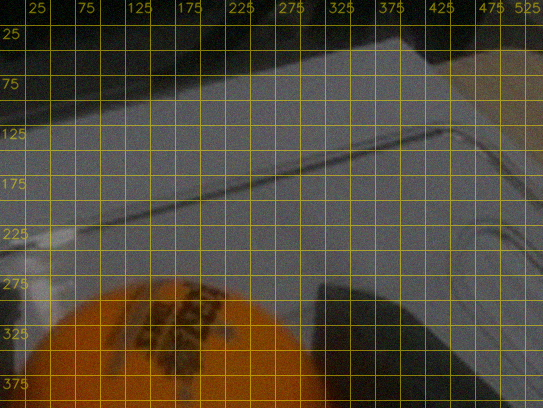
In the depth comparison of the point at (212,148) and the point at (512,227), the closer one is the point at (512,227).
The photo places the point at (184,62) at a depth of 55.9 inches.
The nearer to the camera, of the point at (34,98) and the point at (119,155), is the point at (119,155).
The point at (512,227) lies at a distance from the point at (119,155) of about 5.8 inches.
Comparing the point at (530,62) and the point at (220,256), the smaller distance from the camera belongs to the point at (220,256).
